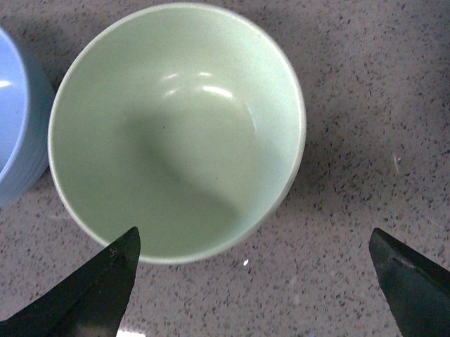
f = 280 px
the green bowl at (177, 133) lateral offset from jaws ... 4 cm to the left.
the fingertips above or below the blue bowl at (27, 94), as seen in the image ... Below.
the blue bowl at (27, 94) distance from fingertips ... 14 cm.
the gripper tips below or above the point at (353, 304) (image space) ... Above.
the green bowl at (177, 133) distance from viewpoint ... 20 cm.
